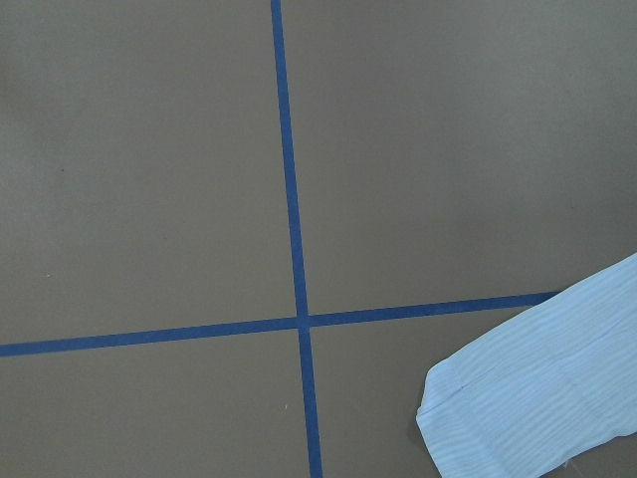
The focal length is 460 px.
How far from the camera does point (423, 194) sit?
43.0 centimetres

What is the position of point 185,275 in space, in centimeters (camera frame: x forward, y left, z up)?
(41.0, 11.8, -3.0)

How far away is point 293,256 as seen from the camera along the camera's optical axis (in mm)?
415

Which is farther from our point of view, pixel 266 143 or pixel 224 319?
pixel 266 143

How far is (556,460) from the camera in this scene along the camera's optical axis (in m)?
0.375

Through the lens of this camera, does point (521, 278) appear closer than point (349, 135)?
Yes

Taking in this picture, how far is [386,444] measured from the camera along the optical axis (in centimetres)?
38.0

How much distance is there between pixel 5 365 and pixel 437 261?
38.3 cm

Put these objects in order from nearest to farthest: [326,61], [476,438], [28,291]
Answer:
[476,438] → [28,291] → [326,61]

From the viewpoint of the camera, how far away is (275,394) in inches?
15.24

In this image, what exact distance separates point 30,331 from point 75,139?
0.179 m

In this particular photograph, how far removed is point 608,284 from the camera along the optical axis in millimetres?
410

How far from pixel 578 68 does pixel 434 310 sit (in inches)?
11.41

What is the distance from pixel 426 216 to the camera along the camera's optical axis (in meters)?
0.425

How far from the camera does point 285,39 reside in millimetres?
467

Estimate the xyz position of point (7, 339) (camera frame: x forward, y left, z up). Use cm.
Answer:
(39.5, 26.7, -8.3)

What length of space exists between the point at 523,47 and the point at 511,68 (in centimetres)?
2.8

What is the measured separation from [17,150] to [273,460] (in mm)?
366

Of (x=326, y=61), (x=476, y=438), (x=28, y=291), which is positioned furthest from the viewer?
(x=326, y=61)

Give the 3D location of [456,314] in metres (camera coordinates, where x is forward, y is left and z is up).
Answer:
(0.405, -0.120, -0.063)

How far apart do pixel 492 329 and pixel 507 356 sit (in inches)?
0.98

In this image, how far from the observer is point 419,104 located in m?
0.452
